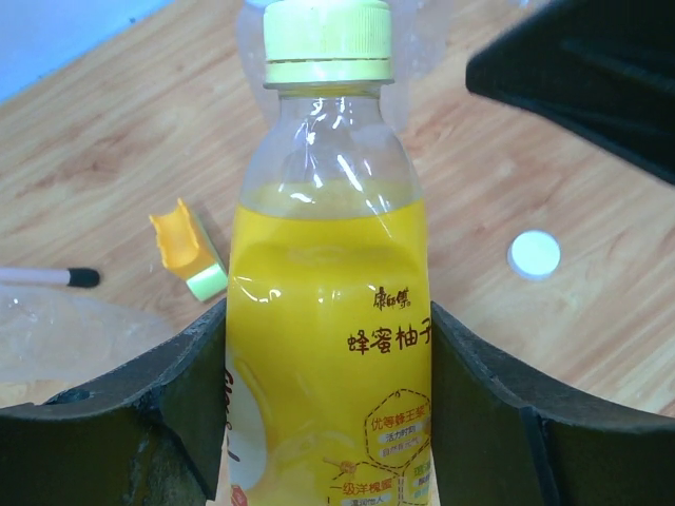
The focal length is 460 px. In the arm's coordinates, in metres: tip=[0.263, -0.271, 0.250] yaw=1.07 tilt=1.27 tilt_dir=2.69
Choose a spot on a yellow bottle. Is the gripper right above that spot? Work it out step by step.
Yellow bottle: pixel (328, 357)
Where the gripper would land: (330, 310)
Error right in the image ≈ 0.005 m
Error up in the image ≈ -0.022 m
Image right, in the arm's axes = (cos(yaw), sin(yaw)) = (cos(1.07), sin(1.07)) = (0.480, 0.877)
Image up, in the arm's axes = (-sin(yaw), cos(yaw)) = (-0.877, 0.480)
Move = error right · image right + error up · image up = 0.005 · (0.480, 0.877) + (-0.022) · (-0.877, 0.480) = (0.022, -0.006) m
Target = tip + move = (0.263, -0.271) + (0.022, -0.006) = (0.285, -0.277) m
Length of the move = √(0.022² + (-0.006)²) = 0.023 m
Lined up (within 0.02 m)? 0.023 ≥ 0.02, so no
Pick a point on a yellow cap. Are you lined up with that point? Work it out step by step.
Yellow cap: pixel (328, 36)
Where the gripper would land: (330, 310)
Error right in the image ≈ 0.009 m
Error up in the image ≈ 0.037 m
Image right, in the arm's axes = (cos(yaw), sin(yaw)) = (cos(1.07), sin(1.07)) = (0.480, 0.877)
Image up, in the arm's axes = (-sin(yaw), cos(yaw)) = (-0.877, 0.480)
Move = error right · image right + error up · image up = 0.009 · (0.480, 0.877) + 0.037 · (-0.877, 0.480) = (-0.028, 0.026) m
Target = tip + move = (0.263, -0.271) + (-0.028, 0.026) = (0.235, -0.245) m
Length of the move = √((-0.028)² + 0.026²) = 0.038 m
Lined up (within 0.02 m)? 0.038 ≥ 0.02, so no
